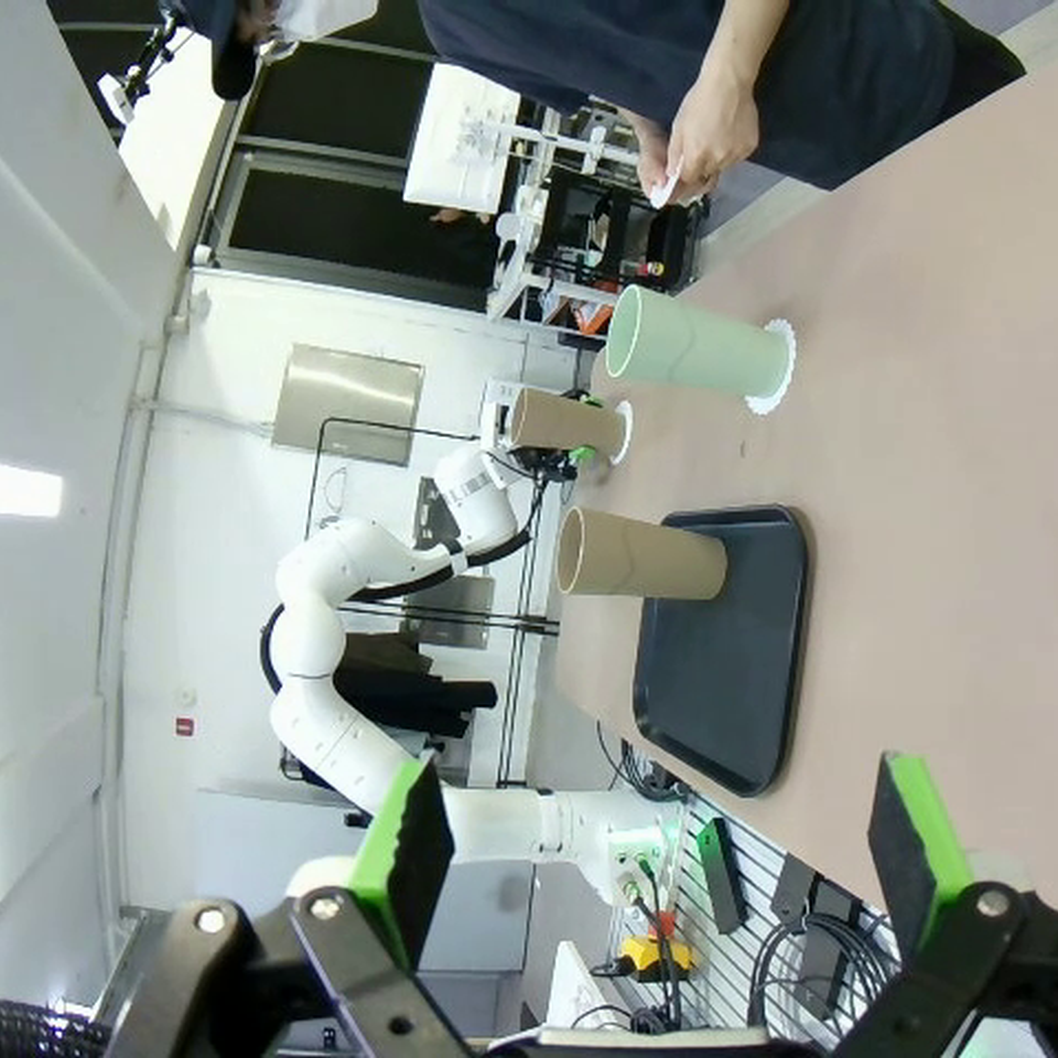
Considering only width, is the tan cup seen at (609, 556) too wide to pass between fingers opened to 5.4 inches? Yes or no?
No.
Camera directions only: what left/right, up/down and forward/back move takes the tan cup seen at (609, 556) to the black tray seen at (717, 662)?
Right 4 inches, then down 4 inches, then forward 2 inches.
